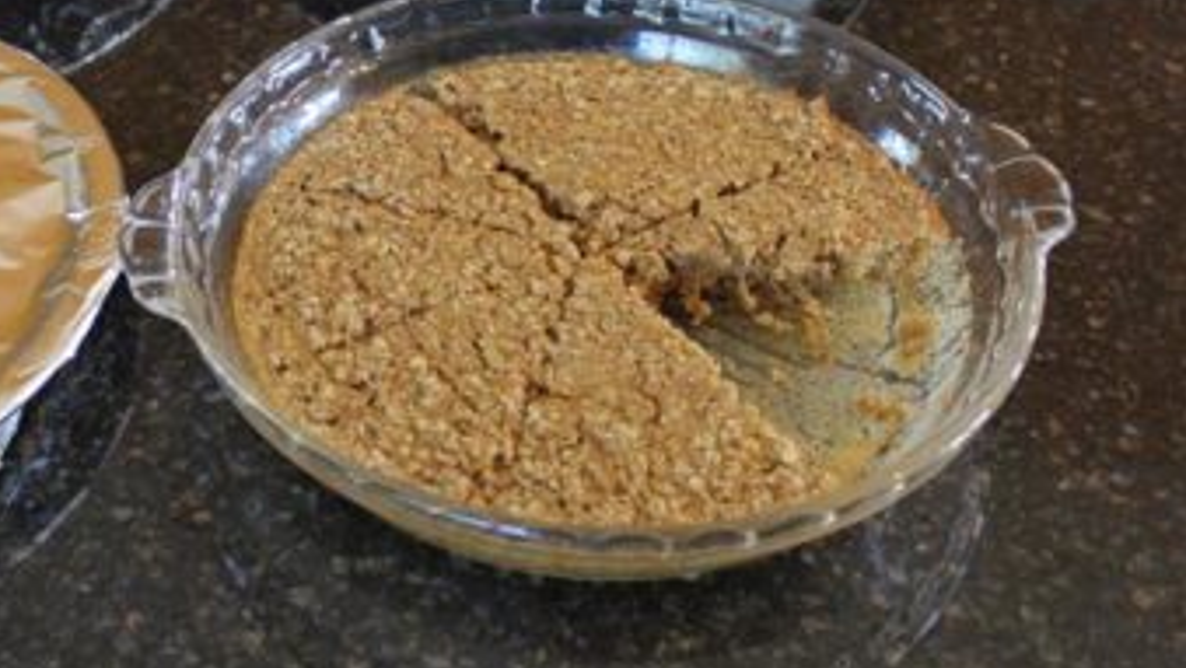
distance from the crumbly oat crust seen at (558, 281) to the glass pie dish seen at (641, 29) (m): 0.118
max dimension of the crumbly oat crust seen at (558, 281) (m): 0.217
